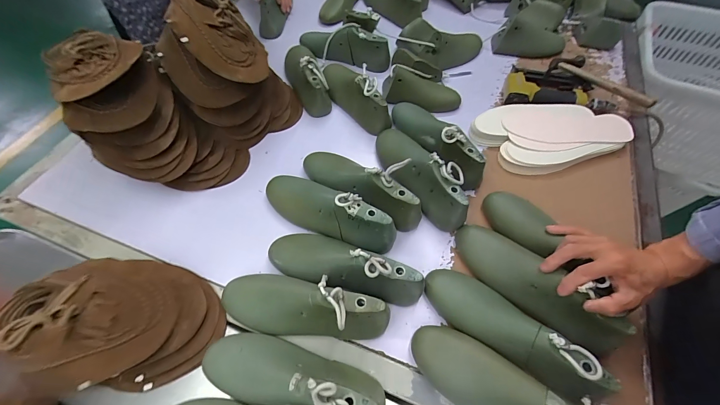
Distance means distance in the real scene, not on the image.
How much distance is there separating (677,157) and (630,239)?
28.32 inches

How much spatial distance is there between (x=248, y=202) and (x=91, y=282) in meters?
0.257

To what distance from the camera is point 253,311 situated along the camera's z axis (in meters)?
0.461

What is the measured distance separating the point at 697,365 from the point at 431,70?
27.86 inches

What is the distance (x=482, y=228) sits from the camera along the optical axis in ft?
1.718

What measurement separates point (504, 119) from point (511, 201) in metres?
0.200

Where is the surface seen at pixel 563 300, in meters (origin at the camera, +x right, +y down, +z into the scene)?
(0.277, 0.134, 0.421)

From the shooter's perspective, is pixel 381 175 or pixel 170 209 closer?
pixel 381 175

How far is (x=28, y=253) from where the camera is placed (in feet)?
1.767

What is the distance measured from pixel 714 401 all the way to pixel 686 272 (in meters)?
0.242

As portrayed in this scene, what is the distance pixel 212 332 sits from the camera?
46.5 cm

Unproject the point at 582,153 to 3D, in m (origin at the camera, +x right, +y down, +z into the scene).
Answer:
(0.431, -0.095, 0.599)

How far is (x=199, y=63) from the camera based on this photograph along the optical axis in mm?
515

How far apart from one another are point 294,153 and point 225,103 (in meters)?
0.160

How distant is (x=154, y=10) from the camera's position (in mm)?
800

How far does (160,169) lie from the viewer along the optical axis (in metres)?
0.553

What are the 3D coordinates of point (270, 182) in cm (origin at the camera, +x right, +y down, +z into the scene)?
(-17.1, -3.8, 58.8)

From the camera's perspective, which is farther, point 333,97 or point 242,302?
point 333,97

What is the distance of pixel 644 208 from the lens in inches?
21.97

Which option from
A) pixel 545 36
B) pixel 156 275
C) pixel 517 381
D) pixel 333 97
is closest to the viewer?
pixel 517 381

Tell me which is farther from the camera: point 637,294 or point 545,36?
point 545,36

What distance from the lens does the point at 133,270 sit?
465mm

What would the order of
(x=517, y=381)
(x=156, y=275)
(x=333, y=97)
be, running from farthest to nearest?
(x=333, y=97) > (x=156, y=275) > (x=517, y=381)
